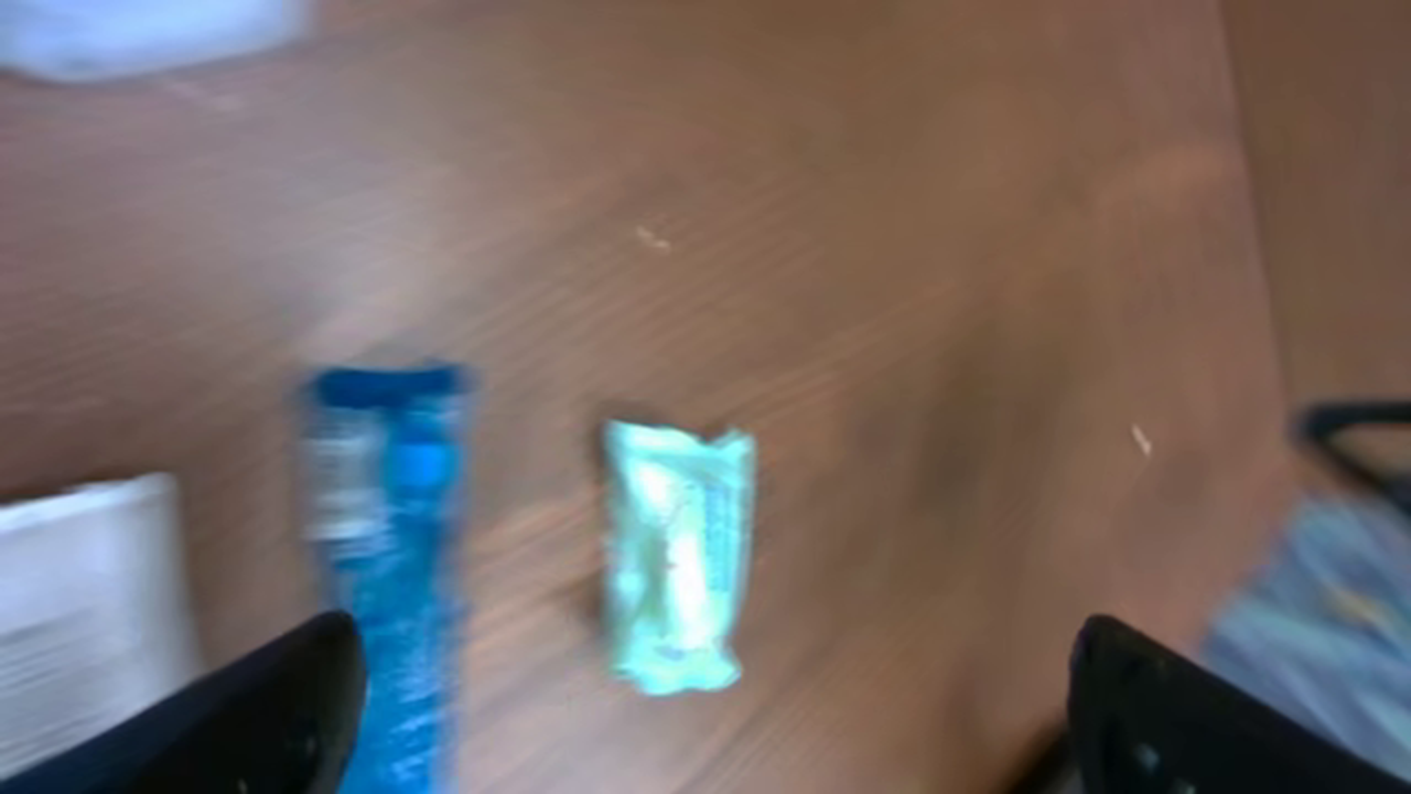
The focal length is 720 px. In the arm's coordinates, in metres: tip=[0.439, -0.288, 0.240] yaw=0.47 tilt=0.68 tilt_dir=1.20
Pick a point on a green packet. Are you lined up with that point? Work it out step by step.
Green packet: at (677, 475)
Going straight down, the gripper lands at: (418, 472)
Offset right in the picture ≈ 0.127 m
Offset up in the picture ≈ -0.010 m
Picture right, in the arm's axes = (cos(yaw), sin(yaw)) = (cos(0.47), sin(0.47)) = (0.892, 0.453)
Picture up, in the arm's axes = (-sin(yaw), cos(yaw)) = (-0.453, 0.892)
Move = offset right × picture right + offset up × picture up = 0.127 × (0.892, 0.453) + (-0.010) × (-0.453, 0.892) = (0.118, 0.049) m
Target = tip + move = (0.439, -0.288) + (0.118, 0.049) = (0.557, -0.239) m
Length of the move = √(0.118² + 0.049²) = 0.128 m
Lined up (within 0.02 m)? 0.128 ≥ 0.02, so no
